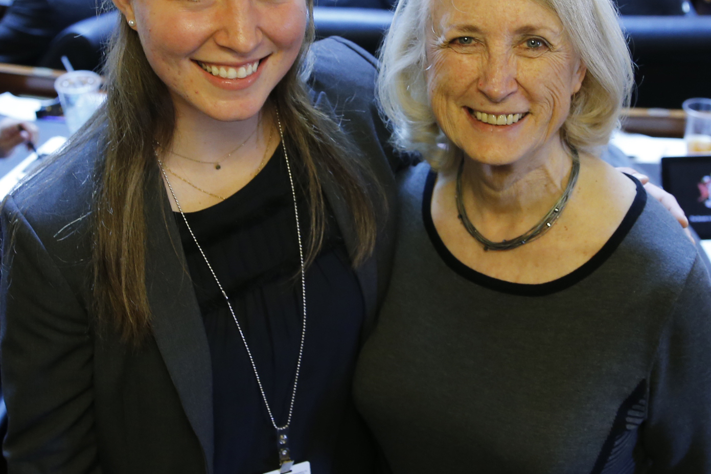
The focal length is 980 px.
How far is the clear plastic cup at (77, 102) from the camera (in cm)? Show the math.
Endpoints: (61, 74), (78, 128)
True size ≈ 15.0 cm
Size in the image = √((78 - 61)² + (128 - 74)²) = 57 px
Depth = focal length · true size / size in the image = 980 · 15.0 / 57 = 257.9 cm
